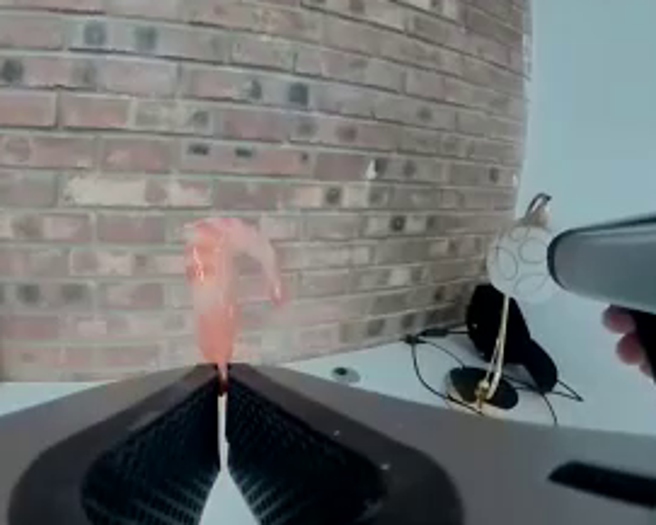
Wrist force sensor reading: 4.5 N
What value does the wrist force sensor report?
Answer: The wrist force sensor reports 4.5 N.
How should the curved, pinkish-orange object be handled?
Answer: It should be held with light, steady pressure so that its soft body is not crushed or torn.
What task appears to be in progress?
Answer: Gripping and lifting a shrimp.
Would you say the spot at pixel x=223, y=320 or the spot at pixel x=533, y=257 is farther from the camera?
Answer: the spot at pixel x=533, y=257
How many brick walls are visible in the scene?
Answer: There is one brick wall visible.
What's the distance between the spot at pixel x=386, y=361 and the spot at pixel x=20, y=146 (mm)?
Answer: 796mm
